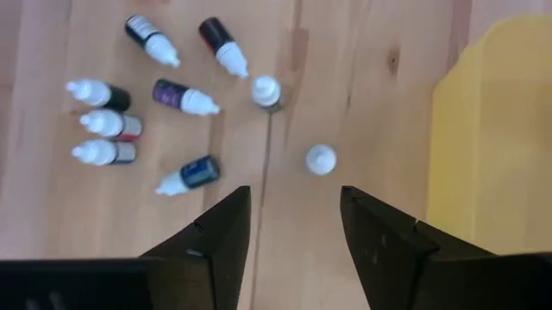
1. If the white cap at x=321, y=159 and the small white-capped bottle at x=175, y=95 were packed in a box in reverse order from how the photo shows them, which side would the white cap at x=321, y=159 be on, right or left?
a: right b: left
b
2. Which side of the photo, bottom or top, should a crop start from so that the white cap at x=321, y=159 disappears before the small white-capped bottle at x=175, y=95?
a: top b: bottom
b
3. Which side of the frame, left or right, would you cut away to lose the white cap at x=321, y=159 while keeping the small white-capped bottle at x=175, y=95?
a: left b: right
b
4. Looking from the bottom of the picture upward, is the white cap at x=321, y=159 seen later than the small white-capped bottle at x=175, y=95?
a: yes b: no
b
